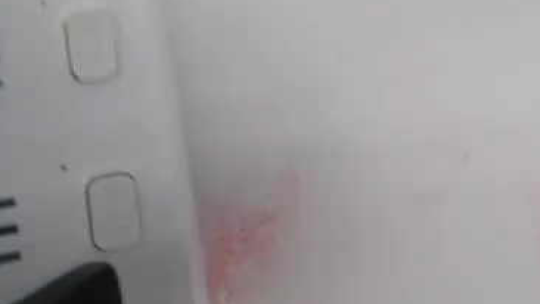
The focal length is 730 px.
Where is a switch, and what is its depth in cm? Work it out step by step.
Pixel: (111, 195)
Edges: (109, 174), (118, 249)
Size in pixels = √((118 − 109)² + (249 − 174)²) = 76 px
Real size ≈ 1.8 cm
Distance from the camera = focal length × real size / size in pixels = 730 × 1.8 / 76 = 17.3 cm
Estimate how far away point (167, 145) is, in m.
0.181
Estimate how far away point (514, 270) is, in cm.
21.2
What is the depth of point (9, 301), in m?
0.169
